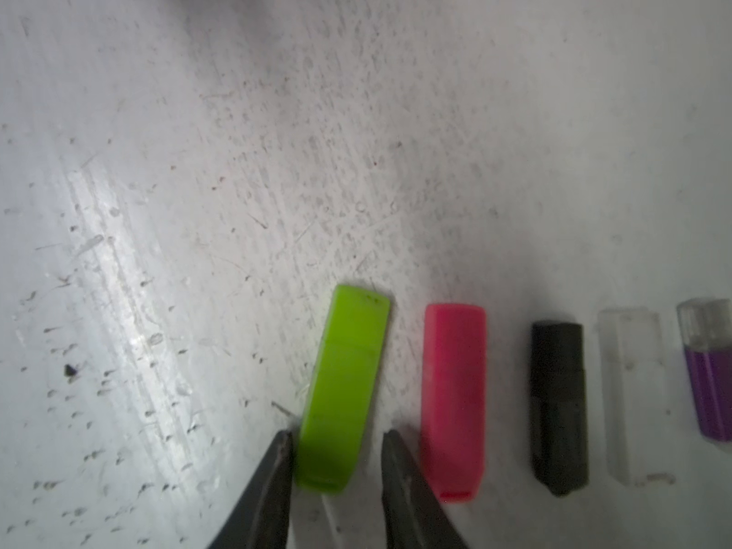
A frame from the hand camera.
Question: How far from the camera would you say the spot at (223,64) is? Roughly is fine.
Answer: 10 cm

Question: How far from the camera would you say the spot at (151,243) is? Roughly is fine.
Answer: 9 cm

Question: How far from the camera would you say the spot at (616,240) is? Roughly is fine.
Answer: 13 cm

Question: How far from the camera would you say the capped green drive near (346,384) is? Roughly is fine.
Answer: 9 cm

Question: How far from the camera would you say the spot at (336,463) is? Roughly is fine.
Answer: 9 cm

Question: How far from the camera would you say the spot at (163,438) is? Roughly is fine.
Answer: 9 cm

